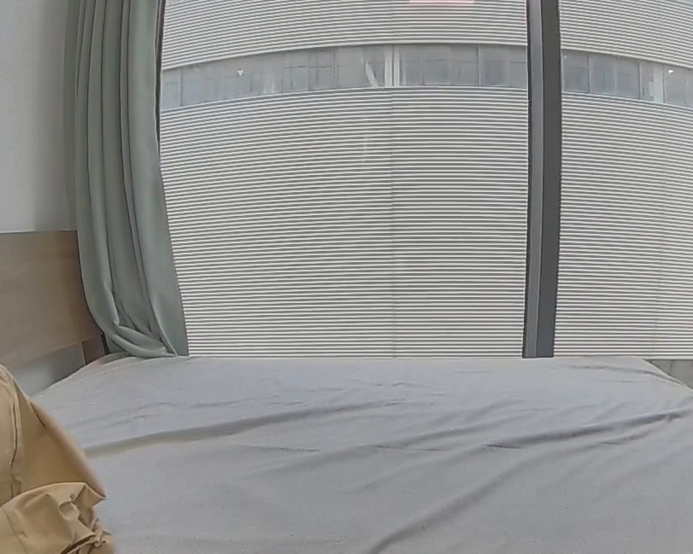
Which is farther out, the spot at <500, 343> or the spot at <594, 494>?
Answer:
The spot at <500, 343> is further away.
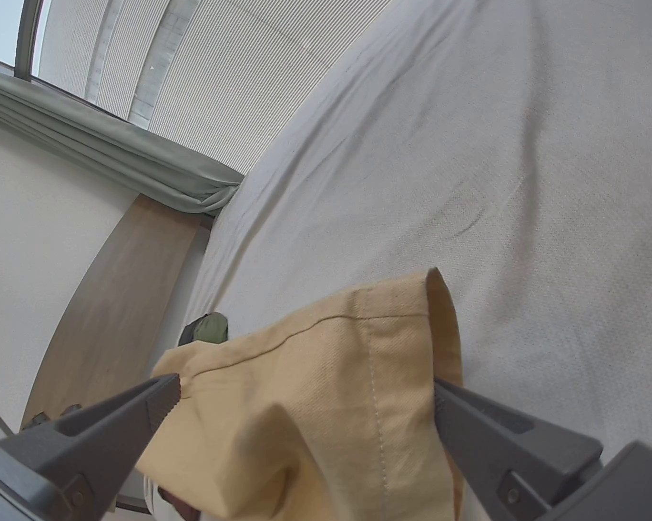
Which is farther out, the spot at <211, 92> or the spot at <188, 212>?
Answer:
The spot at <188, 212> is further away.
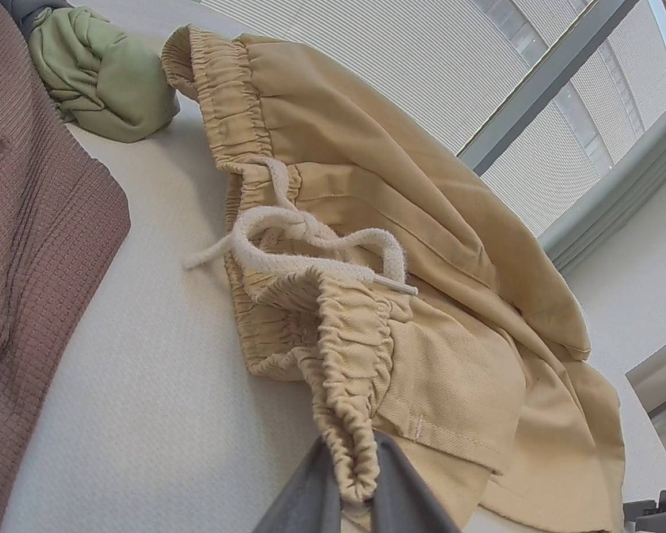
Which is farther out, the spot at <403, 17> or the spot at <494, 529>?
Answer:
The spot at <403, 17> is further away.
